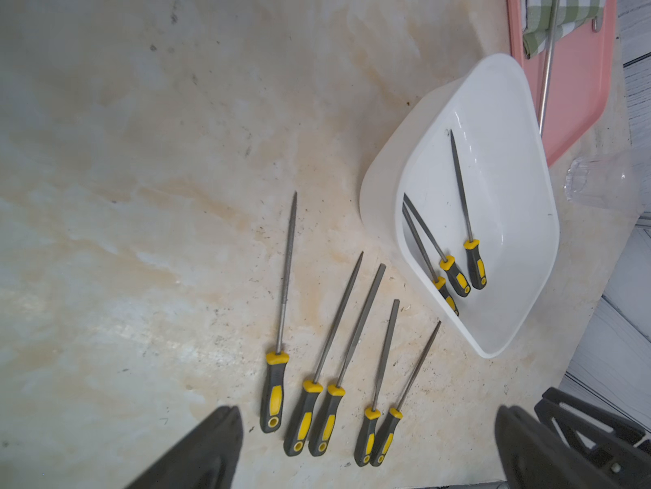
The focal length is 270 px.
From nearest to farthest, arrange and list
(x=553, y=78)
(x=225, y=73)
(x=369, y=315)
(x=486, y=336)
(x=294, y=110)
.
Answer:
(x=225, y=73) < (x=294, y=110) < (x=369, y=315) < (x=486, y=336) < (x=553, y=78)

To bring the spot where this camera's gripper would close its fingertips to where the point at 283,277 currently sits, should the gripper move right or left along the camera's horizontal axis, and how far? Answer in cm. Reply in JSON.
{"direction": "left", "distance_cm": 4.2}

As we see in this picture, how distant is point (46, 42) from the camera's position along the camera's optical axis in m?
0.140

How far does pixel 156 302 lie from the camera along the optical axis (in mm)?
177

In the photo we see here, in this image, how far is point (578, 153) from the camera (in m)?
0.389

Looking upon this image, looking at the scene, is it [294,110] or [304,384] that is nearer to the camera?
[294,110]

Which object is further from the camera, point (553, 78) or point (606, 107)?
point (606, 107)

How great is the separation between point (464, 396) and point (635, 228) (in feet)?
2.277

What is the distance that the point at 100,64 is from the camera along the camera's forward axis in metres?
0.148

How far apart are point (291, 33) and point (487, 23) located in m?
0.200

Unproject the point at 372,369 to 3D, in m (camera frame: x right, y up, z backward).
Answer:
(0.051, -0.123, -0.277)

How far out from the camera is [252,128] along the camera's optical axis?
181 millimetres

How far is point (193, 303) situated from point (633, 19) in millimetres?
661

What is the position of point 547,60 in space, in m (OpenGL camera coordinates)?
(0.245, 0.190, -0.279)

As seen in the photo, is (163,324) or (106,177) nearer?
(106,177)

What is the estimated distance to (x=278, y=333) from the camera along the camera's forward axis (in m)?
0.212

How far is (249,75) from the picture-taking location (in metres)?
0.175

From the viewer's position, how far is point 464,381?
36.9cm

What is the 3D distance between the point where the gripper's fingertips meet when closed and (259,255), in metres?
0.130

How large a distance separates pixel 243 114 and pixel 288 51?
0.048m

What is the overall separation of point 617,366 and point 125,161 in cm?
94.4

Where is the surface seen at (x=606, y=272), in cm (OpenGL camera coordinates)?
(68.0, -6.3, -57.7)

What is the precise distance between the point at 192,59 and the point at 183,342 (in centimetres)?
15.7

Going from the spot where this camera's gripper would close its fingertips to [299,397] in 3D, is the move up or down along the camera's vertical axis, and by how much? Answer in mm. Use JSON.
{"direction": "down", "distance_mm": 72}

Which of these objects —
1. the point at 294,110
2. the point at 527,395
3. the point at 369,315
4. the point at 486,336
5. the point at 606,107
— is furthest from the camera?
the point at 527,395

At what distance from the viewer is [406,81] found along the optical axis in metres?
0.224

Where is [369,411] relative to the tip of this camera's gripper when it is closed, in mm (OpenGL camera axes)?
(36, -112, -188)
